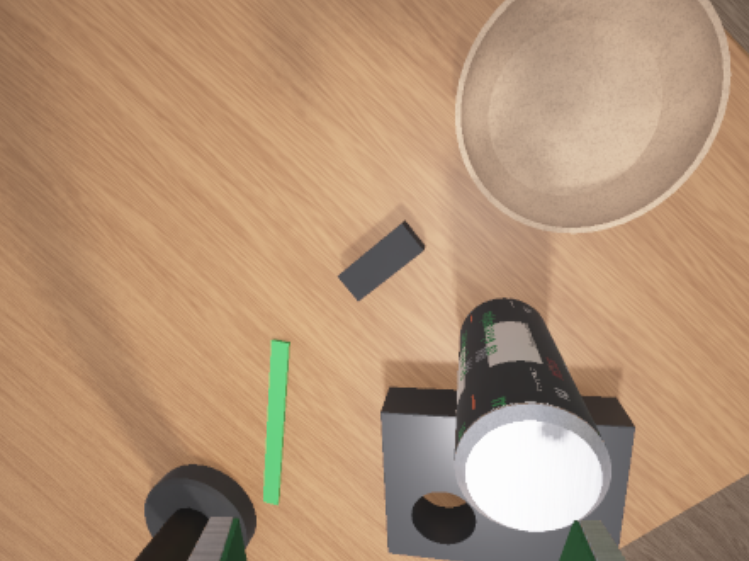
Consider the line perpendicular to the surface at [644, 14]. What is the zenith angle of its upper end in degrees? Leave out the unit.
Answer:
51
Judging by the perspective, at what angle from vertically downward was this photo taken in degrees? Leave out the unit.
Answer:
18
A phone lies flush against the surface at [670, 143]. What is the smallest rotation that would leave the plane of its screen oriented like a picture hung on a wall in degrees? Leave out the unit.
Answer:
37
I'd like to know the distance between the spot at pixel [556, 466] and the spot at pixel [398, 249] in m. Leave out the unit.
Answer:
0.148
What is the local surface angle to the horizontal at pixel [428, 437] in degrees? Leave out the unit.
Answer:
0
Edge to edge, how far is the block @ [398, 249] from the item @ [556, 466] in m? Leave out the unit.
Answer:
0.048
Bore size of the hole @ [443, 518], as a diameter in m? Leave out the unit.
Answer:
0.042
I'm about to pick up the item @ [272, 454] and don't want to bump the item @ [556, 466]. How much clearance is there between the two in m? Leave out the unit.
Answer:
0.117
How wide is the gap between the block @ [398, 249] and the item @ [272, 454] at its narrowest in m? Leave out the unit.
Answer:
0.064
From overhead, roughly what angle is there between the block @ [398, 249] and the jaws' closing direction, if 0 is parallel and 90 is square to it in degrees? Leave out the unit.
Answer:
41
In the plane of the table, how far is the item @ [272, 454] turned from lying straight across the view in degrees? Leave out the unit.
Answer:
83
